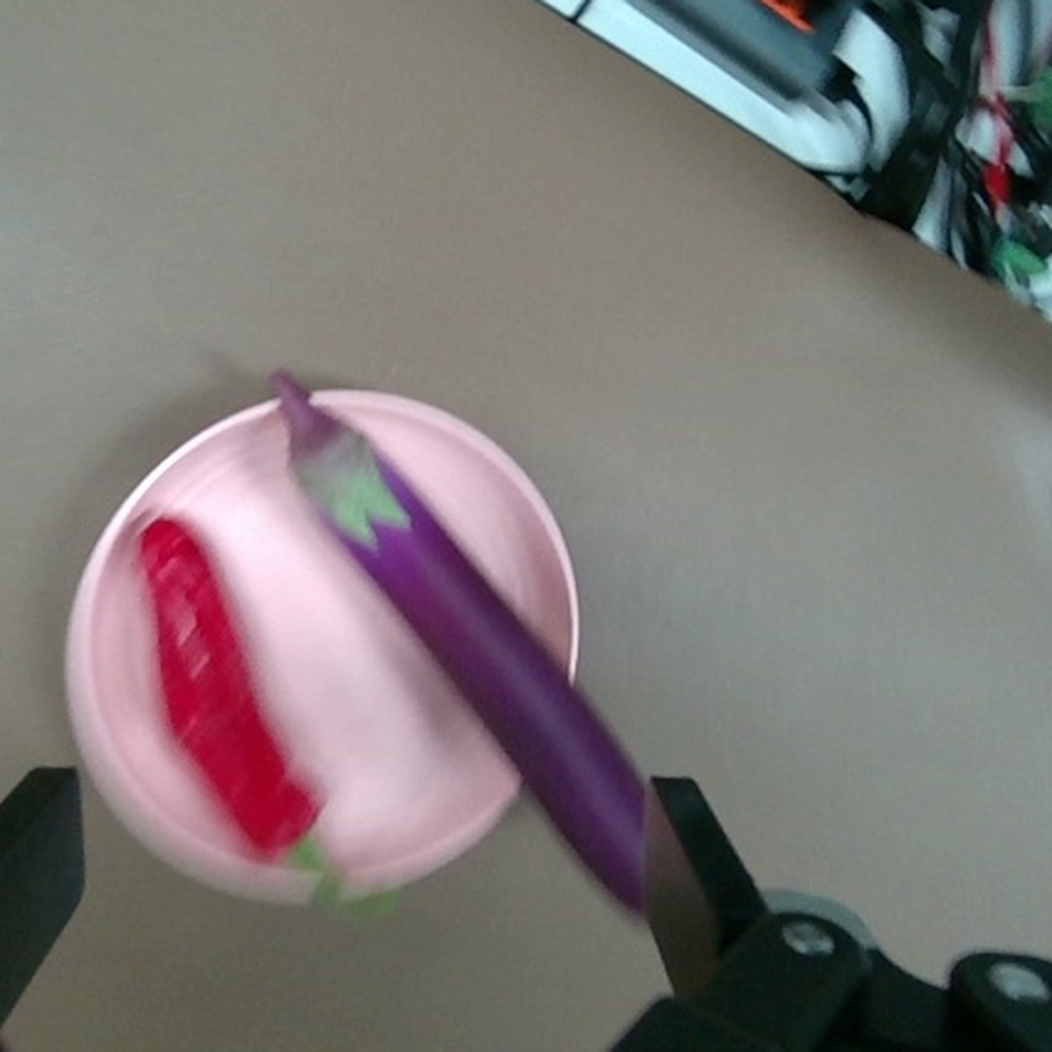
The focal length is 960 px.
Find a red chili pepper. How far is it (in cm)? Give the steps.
Pixel: (216, 719)
Endpoints: (140, 534), (283, 849)
Size in pixels = √((283 − 140)² + (849 − 534)²) = 346 px
Real size ≈ 13.5 cm
Distance from the camera = focal length × real size ÷ size in pixels = 960 × 13.5 ÷ 346 = 37.5 cm
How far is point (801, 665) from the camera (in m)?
0.464
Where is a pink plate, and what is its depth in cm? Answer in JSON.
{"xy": [408, 774], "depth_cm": 41.2}
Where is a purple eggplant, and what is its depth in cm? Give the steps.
Pixel: (569, 756)
Endpoints: (437, 659), (508, 605)
Size in pixels = √((508 − 437)² + (659 − 605)²) = 89 px
Real size ≈ 3.5 cm
Distance from the camera = focal length × real size ÷ size in pixels = 960 × 3.5 ÷ 89 = 37.8 cm
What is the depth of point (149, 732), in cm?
37.7
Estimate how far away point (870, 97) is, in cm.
44.1
